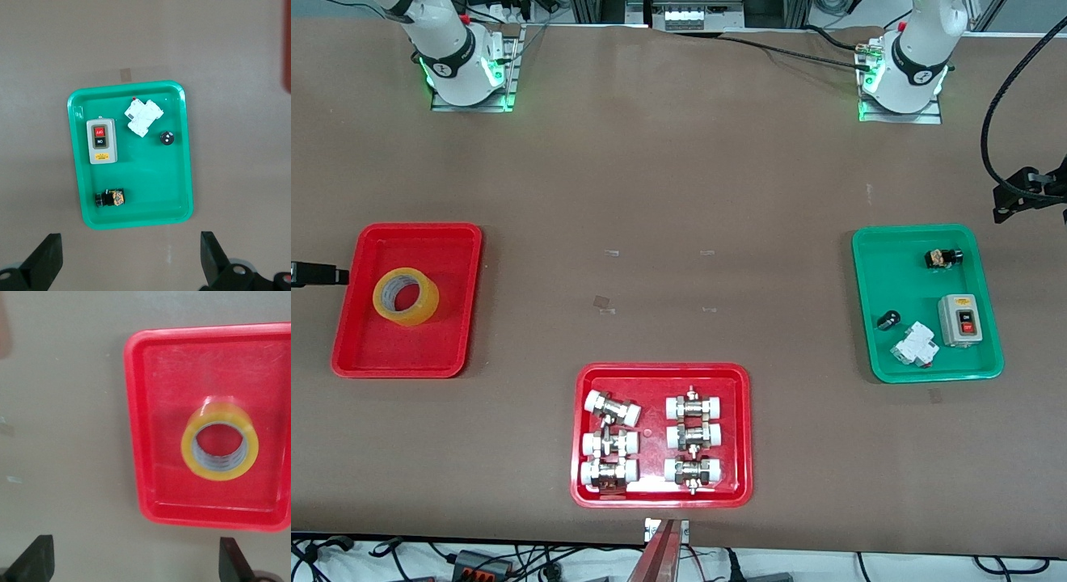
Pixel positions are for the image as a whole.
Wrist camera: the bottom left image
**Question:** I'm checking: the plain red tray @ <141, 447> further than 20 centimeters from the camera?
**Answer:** Yes.

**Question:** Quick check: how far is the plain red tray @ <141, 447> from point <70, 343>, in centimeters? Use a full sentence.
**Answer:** As the crow flies, the plain red tray @ <141, 447> to point <70, 343> is 20.1 centimeters.

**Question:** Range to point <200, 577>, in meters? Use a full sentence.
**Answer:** Point <200, 577> lies at roughly 0.584 meters from the camera.

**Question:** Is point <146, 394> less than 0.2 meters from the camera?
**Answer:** No.

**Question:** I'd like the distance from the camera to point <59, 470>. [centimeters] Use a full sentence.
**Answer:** In camera coordinates, point <59, 470> has a depth of 55.8 centimeters.

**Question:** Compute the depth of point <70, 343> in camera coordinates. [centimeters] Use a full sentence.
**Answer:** Along the camera's viewing axis, point <70, 343> is 45.1 centimeters out.

